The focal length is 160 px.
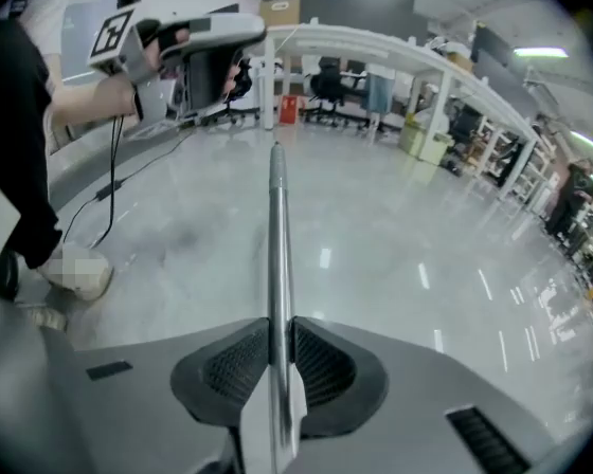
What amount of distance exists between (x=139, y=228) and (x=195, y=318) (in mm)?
317

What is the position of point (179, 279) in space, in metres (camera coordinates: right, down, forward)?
(-0.204, 0.077, 0.234)

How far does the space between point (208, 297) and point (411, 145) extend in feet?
5.514

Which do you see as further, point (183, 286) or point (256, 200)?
point (256, 200)

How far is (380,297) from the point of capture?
25.3 centimetres

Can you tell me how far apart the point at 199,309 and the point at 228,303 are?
47 millimetres

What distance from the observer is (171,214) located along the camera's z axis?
35.1 cm

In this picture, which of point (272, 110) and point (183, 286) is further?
point (272, 110)

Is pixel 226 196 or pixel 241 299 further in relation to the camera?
pixel 226 196

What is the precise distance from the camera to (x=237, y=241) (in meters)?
0.310

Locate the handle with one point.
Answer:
(276, 225)

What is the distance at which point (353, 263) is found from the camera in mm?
299

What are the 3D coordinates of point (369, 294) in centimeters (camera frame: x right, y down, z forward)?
(12.5, 9.9, 25.6)

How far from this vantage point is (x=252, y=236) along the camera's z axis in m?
0.324

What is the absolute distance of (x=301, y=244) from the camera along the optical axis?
32.0cm

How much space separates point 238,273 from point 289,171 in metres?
0.441

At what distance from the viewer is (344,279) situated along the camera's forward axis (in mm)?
273

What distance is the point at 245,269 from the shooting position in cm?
26.8
